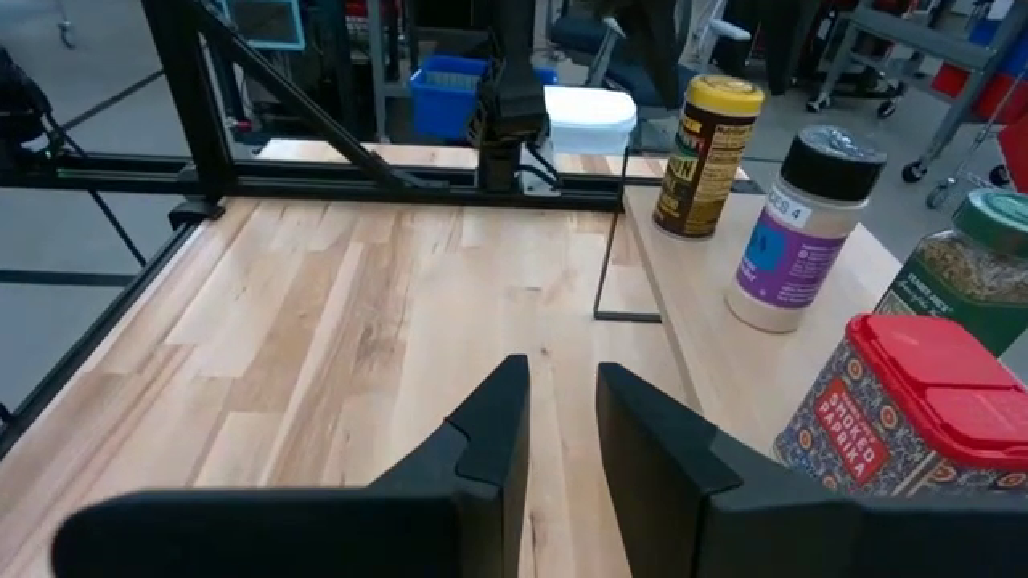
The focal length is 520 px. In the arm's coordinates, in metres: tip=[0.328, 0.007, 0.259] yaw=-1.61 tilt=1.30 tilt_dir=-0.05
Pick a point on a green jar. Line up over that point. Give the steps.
Green jar: at (961, 280)
Where the gripper would land: below the image
Error right in the image ≈ 0.194 m
Error up in the image ≈ 0.116 m
Image right, in the arm's axes = (cos(yaw), sin(yaw)) = (cos(-1.61), sin(-1.61)) = (-0.039, -0.999)
Image up, in the arm's axes = (-sin(yaw), cos(yaw)) = (0.999, -0.039)
Move = error right * image right + error up * image up = 0.194 * (-0.039, -0.999) + 0.116 * (0.999, -0.039) = (0.108, -0.198) m
New position = tip + move = (0.328, 0.007) + (0.108, -0.198) = (0.436, -0.191) m
Length of the move = sqrt(0.108^2 + (-0.198)^2) = 0.226 m
Lined up before the move (within 0.02 m)? 0.226 >= 0.02, so no
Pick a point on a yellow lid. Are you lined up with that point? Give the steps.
Yellow lid: at (718, 93)
Where the gripper would land: below the image
Error right in the image ≈ 0.118 m
Error up in the image ≈ 0.264 m
Image right, in the arm's axes = (cos(yaw), sin(yaw)) = (cos(-1.61), sin(-1.61)) = (-0.039, -0.999)
Image up, in the arm's axes = (-sin(yaw), cos(yaw)) = (0.999, -0.039)
Move = error right * image right + error up * image up = 0.118 * (-0.039, -0.999) + 0.264 * (0.999, -0.039) = (0.259, -0.128) m
New position = tip + move = (0.328, 0.007) + (0.259, -0.128) = (0.587, -0.121) m
Length of the move = sqrt(0.259^2 + (-0.128)^2) = 0.289 m
Lined up (within 0.02 m)? 0.289 >= 0.02, so no
